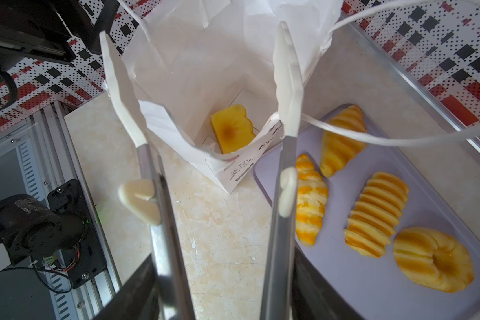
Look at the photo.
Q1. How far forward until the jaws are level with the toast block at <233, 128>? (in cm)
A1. About 28.0 cm

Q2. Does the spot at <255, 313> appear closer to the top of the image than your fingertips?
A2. Nope

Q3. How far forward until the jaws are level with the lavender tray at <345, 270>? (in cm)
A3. About 15.6 cm

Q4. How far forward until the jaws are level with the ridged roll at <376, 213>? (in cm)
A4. About 18.9 cm

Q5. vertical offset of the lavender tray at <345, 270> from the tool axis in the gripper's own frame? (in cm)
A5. 23.4 cm down

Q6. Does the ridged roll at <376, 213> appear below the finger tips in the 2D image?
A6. Nope

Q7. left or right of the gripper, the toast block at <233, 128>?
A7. Right

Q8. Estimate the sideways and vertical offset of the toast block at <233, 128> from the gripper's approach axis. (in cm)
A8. 1.8 cm to the right, 3.0 cm down

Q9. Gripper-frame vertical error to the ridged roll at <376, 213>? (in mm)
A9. 140 mm down

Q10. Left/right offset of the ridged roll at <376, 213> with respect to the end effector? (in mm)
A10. 261 mm to the right

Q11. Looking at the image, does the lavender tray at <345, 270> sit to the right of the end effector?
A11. Yep

